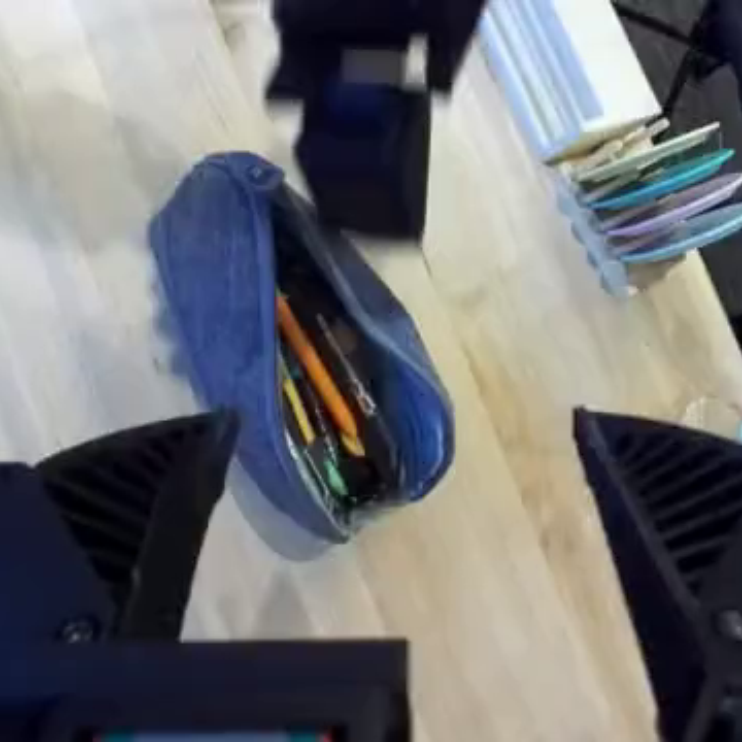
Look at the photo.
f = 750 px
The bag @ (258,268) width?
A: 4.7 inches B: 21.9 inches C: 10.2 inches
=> A
